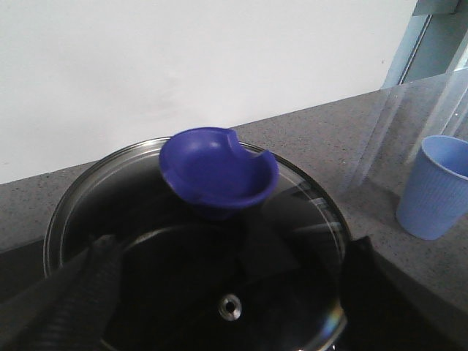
(1) Where does the light blue ribbed cup sit, left or right, with respect to the gripper?
Solution: right
(2) Say the depth of the light blue ribbed cup. [cm] Leave out the unit.
Solution: 37.5
